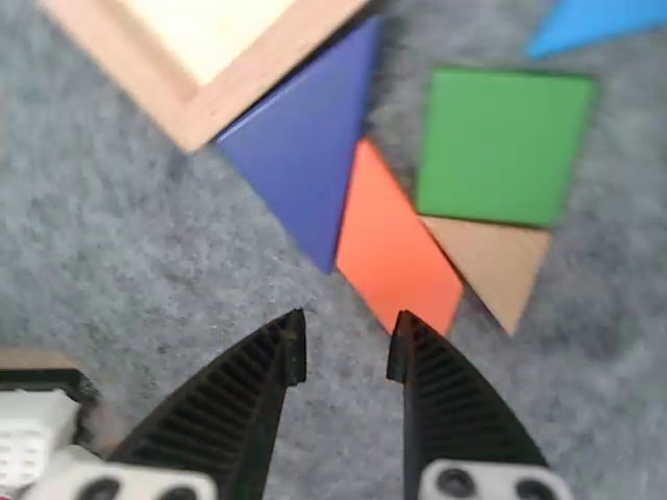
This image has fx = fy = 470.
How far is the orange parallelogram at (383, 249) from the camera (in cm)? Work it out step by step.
Physical size ≈ 2.7 cm
Edges: (344, 275), (423, 224)
Apparent size = √((423 - 344)² + (275 - 224)²) = 94 px
Distance from the camera = focal length · physical size / apparent size = 470 · 2.7 / 94 = 13.5 cm
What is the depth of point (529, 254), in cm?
12.9
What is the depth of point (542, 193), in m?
0.121
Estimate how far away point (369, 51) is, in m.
0.105
